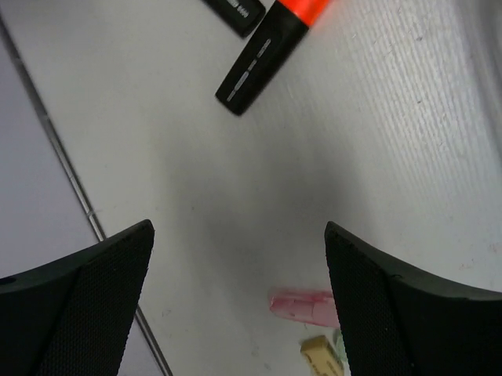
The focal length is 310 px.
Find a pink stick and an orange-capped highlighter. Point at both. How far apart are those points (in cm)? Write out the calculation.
Pink stick: pixel (305, 306), depth ≈ 23.6 cm
Orange-capped highlighter: pixel (271, 51), depth ≈ 19.3 cm
Offset across the image ≈ 18.0 cm
Depth offset = 23.6 − 19.3 = 4.3 cm
Distance = √(offset across the image² + depth offset²) = √(18.0² + 4.3²) = 18.5 cm
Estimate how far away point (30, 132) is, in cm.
28.3
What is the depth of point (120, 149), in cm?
26.1
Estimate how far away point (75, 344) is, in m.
0.08
